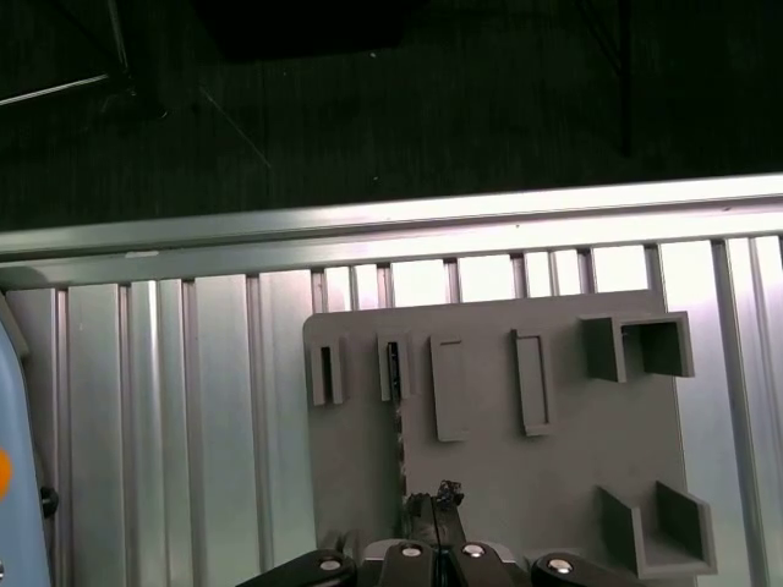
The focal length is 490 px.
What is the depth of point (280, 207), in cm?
111.4
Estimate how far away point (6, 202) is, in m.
1.145
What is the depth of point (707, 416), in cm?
27.6
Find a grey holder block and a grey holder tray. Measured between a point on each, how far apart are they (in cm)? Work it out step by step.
Grey holder block: pixel (667, 544), depth: about 24.7 cm
Grey holder tray: pixel (534, 402), depth: about 26.5 cm
Difference in the image plane: about 9.5 cm
Depth difference = 26.5 - 24.7 = 1.8 cm
Total distance = sqrt(difference in the image plane^2 + depth difference^2) = sqrt(9.5^2 + 1.8^2) = 9.7 cm
